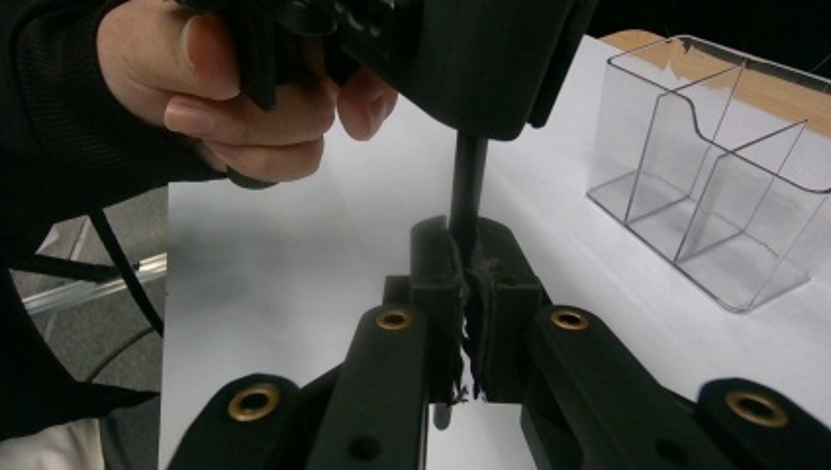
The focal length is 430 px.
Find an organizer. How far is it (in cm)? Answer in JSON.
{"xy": [710, 181], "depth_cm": 21.2}
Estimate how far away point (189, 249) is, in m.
0.34
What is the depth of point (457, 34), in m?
0.07
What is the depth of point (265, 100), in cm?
12.0
